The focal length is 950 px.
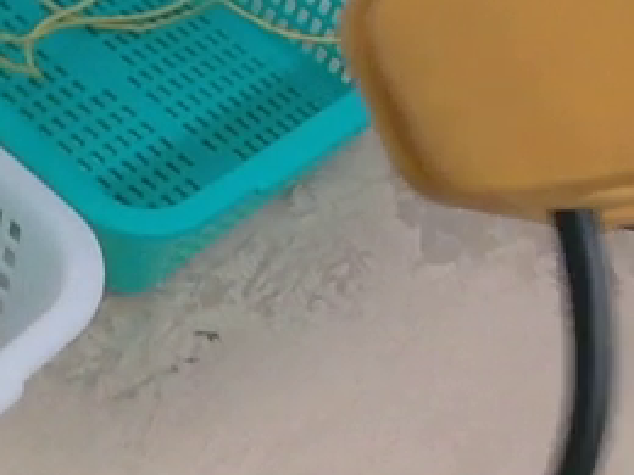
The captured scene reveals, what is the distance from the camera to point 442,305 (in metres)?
0.501

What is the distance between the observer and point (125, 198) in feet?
1.607

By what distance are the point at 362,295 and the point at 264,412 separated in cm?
8.9

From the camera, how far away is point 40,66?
53.3 cm

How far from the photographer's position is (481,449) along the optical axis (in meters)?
0.452

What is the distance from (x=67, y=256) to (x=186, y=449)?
121mm

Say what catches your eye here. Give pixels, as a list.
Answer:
- lifted black cable (591,369)

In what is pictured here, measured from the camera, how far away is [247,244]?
0.495 metres

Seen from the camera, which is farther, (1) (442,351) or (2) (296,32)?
(2) (296,32)

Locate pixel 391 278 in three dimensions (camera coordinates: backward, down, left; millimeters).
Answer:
(-504, 22, -39)

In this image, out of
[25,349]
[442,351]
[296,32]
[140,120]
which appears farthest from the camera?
[296,32]

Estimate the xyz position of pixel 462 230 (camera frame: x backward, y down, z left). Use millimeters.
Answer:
(-537, -4, -82)

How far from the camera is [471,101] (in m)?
0.061

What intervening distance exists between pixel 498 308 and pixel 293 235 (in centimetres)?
11.6

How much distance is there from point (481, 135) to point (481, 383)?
429 mm

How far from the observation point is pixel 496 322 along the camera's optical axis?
503mm

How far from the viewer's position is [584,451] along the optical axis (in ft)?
0.234

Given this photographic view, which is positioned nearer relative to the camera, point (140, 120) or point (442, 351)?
point (442, 351)
